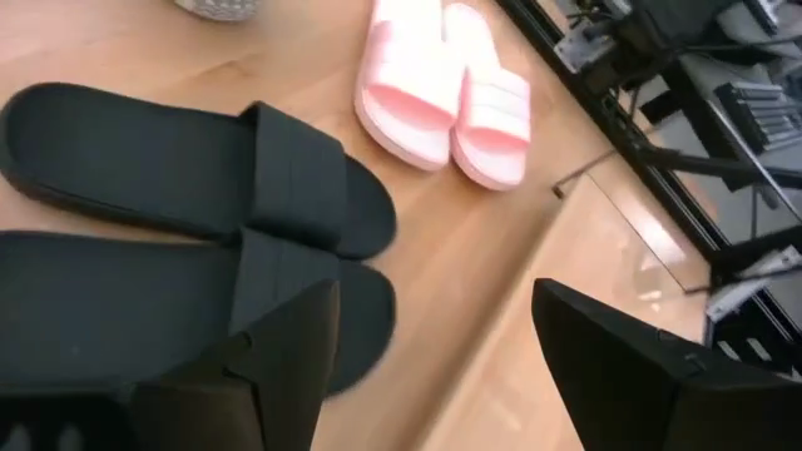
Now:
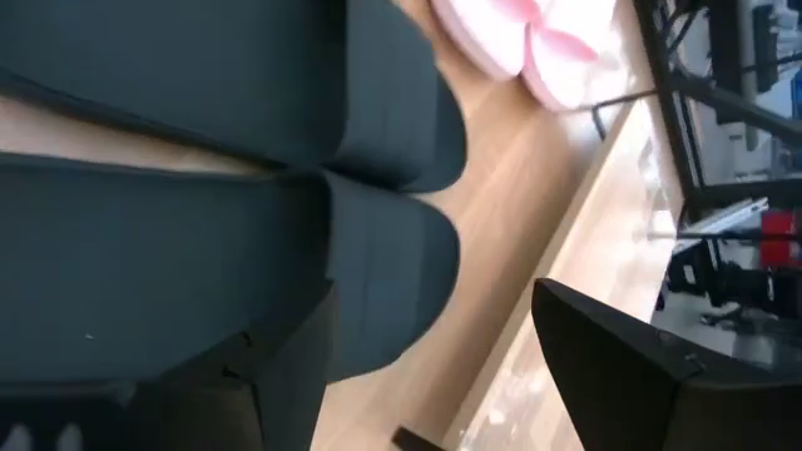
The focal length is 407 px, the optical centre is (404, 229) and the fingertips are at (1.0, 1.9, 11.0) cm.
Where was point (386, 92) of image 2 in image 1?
[291, 173]
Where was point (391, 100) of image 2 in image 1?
[296, 179]
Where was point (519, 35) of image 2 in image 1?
[444, 137]
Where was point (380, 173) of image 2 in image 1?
[300, 232]
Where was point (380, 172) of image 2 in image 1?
[300, 231]
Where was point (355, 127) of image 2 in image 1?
[264, 194]
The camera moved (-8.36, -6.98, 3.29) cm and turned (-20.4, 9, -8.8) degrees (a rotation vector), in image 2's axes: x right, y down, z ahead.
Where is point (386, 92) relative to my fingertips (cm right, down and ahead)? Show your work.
Match in image 1: (291, 173)
Lens distortion: small
Corrected for the turn = (291, 173) rotated by (20.4, -9, 8.8) degrees = (221, -26)
Disparity in x = 221 - 386 = -165 px
Pixels from centre = 221 - 404 = -183 px
Depth = (focal length · move right - pixels from centre · move ahead) / disparity = (407 · (-8.36) - (-183) · 3.29) / (-165) = (-3402.52 - (-602.07)) / (-165) = -2800.45 / (-165) = 17.0 cm
Right of the camera = (x - centre x) · depth / focal length = (386 - 404) · 17.0 / 407 = -0.8 cm
Down from the camera = (y - centre y) · depth / focal length = (92 - 229) · 17.0 / 407 = -5.7 cm
Offset = (right, down, depth) - fingertips = (-0.8, -5.7, 17.0) - (1.0, 1.9, 11.0) = (-1.8, -7.6, 6.0) cm
Would closing now pinch that exact spot? no
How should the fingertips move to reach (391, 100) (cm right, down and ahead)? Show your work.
Match in image 1: (296, 179)
Lens distortion: small
Corrected for the turn = (296, 179) rotated by (20.4, -9, 8.8) degrees = (227, -16)
Disparity in x = 227 - 391 = -164 px
Pixels from centre = 227 - 404 = -177 px
Depth = (focal length · move right - pixels from centre · move ahead) / disparity = (407 · (-8.36) - (-177) · 3.29) / (-164) = (-3402.52 - (-582.33)) / (-164) = -2820.19 / (-164) = 17.2 cm
Right of the camera = (x - centre x) · depth / focal length = (391 - 404) · 17.2 / 407 = -0.5 cm
Down from the camera = (y - centre y) · depth / focal length = (100 - 229) · 17.2 / 407 = -5.5 cm
Offset = (right, down, depth) - fingertips = (-0.5, -5.5, 17.2) - (1.0, 1.9, 11.0) = (-1.5, -7.4, 6.2) cm
Would closing now pinch that exact spot? no
